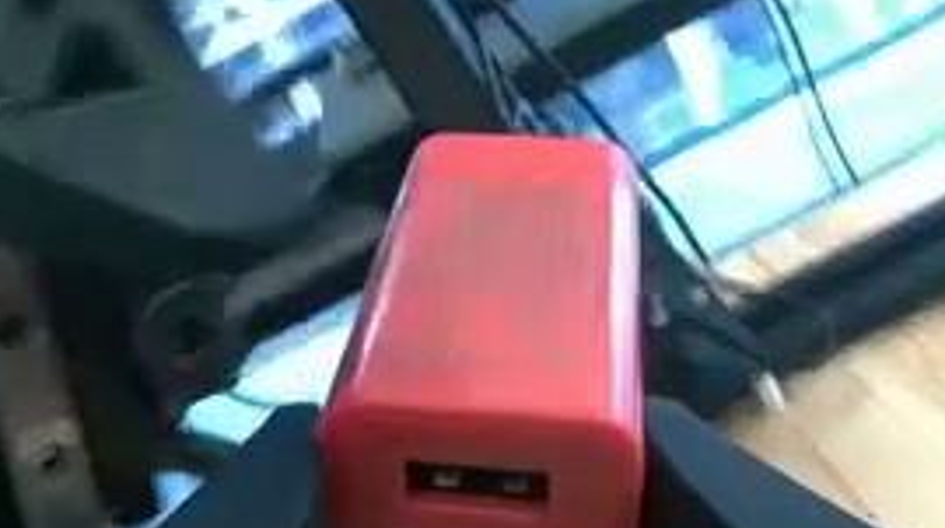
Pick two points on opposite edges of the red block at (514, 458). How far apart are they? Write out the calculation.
Physical size ≈ 2.5 cm
Edges: (323, 458), (645, 458)
Size in pixels = 645 - 323 = 322 px
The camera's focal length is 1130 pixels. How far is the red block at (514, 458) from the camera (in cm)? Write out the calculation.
Distance = focal length * physical size / size in pixels = 1130 * 2.5 / 322 = 8.8 cm
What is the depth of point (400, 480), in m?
0.091
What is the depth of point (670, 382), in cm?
54.6
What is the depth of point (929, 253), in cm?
53.9
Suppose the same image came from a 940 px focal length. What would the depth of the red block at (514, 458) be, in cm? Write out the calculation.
Distance = focal length * physical size / size in pixels = 940 * 2.5 / 322 = 7.3 cm
